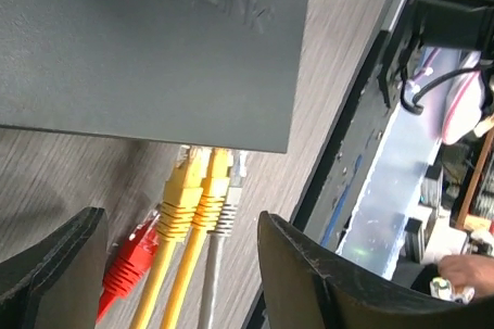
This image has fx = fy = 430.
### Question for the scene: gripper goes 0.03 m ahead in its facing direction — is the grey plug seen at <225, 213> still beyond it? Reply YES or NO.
NO

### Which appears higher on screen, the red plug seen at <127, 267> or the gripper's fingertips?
the gripper's fingertips

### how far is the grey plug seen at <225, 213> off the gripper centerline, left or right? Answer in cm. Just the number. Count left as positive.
-1.8

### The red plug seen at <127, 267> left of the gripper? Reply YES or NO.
YES

